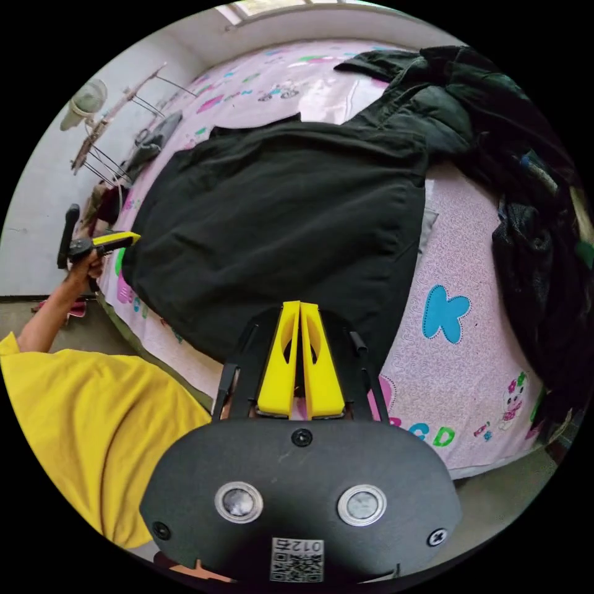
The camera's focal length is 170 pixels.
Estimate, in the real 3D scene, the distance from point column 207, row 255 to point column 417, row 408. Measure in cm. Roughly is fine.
49 cm
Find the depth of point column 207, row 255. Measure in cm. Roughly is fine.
30 cm
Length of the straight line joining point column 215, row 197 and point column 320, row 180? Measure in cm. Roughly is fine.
23 cm
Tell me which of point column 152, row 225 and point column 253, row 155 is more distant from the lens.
point column 152, row 225
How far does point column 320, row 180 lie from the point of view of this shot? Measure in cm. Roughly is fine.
23 cm
